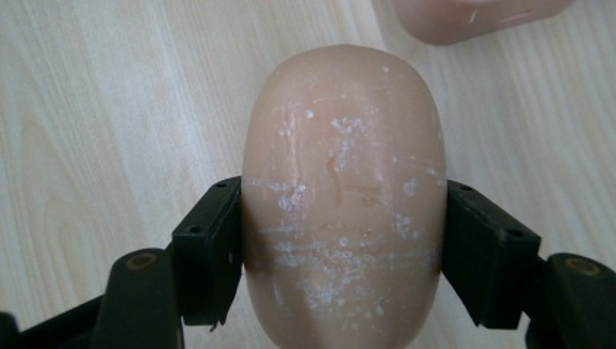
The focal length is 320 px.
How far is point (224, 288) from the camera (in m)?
0.072
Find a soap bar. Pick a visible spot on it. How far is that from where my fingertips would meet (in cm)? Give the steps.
Where the fingertips would meet: pixel (332, 192), depth ≈ 11.2 cm
Soap bar: pixel (345, 179), depth ≈ 6.8 cm
Forward = object depth - fingertip depth = 6.8 - 11.2 = -4.4 cm
Right of the fingertips ≈ -0.1 cm
Down from the fingertips ≈ -0.5 cm
Straight-line distance = √(forward² + right² + down²) = √((-4.4)² + (-0.1)² + (-0.5)²) = 4.4 cm
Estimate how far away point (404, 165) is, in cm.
7.0
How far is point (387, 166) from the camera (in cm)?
6.9
